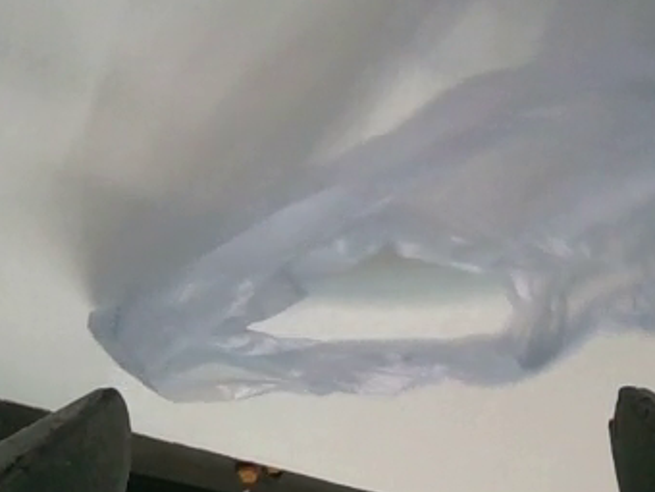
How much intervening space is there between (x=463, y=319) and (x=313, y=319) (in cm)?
4.8

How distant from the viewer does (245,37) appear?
0.209 metres

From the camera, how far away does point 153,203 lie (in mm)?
222

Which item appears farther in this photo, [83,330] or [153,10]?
[83,330]

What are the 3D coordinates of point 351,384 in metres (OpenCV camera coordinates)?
(0.008, 0.044, 0.258)

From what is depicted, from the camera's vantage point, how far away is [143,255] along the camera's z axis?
227mm

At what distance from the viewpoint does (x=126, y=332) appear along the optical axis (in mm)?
236

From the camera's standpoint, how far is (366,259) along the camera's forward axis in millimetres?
241

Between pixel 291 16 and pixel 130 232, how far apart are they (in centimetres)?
7.0

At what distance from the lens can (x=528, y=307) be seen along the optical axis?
10.19 inches

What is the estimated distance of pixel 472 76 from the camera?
0.224m

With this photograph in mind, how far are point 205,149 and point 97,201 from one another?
3.1 cm

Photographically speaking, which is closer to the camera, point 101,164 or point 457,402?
point 101,164

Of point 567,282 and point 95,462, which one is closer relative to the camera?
point 95,462

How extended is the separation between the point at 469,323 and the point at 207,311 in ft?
0.266

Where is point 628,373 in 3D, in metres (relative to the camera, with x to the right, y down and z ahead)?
(0.105, 0.044, 0.279)

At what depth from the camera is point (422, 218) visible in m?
0.239

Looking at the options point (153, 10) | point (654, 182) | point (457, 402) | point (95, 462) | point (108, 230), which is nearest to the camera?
point (95, 462)

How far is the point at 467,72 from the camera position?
223 millimetres

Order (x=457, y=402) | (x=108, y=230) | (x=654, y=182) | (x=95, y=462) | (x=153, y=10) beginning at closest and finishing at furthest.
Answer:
(x=95, y=462) < (x=153, y=10) < (x=108, y=230) < (x=654, y=182) < (x=457, y=402)

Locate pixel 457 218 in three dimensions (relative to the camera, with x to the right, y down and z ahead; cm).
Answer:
(3.8, -0.8, 24.1)

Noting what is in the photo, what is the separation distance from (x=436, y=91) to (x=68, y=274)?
11.0 cm

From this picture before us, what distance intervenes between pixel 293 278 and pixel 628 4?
0.119 meters
